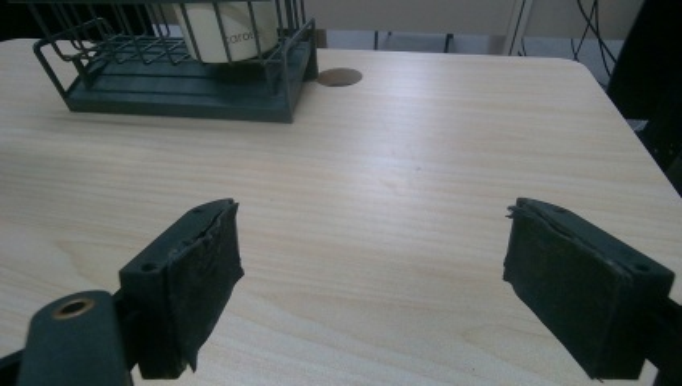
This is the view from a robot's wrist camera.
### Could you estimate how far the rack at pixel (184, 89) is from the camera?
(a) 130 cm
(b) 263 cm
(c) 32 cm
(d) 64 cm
c

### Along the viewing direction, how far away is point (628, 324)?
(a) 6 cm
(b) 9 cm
a

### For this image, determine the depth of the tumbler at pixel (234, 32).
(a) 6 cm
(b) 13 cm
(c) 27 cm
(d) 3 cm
c

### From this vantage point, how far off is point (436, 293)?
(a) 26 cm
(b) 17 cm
b

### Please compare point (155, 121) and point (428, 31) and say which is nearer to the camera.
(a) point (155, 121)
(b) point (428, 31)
a

